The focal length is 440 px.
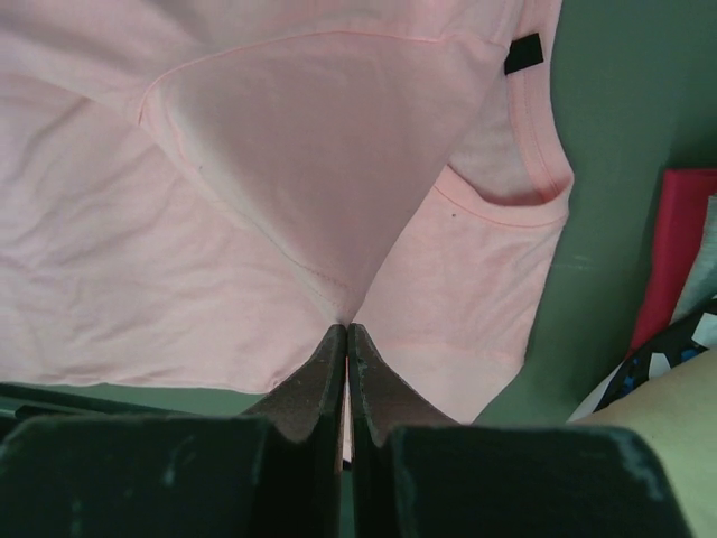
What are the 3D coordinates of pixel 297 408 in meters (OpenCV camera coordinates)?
(-0.011, 0.025, 0.080)

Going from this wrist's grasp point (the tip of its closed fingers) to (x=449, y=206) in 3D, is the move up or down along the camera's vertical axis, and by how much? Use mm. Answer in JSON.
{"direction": "up", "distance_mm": 64}

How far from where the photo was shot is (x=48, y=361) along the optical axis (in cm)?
44.8

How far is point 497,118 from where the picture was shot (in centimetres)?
26.2

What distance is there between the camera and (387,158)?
0.822ft

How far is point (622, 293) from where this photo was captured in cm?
28.9

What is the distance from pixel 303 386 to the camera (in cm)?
9.1

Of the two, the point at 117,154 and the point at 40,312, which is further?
the point at 40,312

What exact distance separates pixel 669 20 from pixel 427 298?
0.209 meters

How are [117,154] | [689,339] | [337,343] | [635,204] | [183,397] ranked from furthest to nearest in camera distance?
[183,397] → [117,154] → [635,204] → [689,339] → [337,343]

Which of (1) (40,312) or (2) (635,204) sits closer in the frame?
(2) (635,204)

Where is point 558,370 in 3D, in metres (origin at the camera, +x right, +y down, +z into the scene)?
(0.148, 0.072, 0.323)

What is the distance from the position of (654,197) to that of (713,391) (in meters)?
0.116

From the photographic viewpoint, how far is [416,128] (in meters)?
0.256

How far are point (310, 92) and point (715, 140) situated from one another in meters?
0.232

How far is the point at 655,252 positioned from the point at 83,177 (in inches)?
16.24

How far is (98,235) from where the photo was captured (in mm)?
367

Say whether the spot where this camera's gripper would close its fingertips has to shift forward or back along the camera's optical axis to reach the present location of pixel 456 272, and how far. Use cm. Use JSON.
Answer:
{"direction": "forward", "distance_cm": 15.8}

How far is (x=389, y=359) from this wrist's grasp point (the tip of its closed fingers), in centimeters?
20.7

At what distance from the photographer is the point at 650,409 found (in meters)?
0.224

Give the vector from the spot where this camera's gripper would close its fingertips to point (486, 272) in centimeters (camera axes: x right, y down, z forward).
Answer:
(9.1, -2.0, 15.1)

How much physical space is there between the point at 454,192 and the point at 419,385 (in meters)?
0.159

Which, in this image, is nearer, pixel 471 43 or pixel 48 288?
pixel 471 43

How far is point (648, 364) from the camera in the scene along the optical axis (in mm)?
249

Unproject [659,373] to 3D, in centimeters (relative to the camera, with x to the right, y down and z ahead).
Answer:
(16.9, 5.7, 24.3)

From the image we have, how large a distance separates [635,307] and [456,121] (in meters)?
0.174

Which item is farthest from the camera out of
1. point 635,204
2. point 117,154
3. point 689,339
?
point 117,154
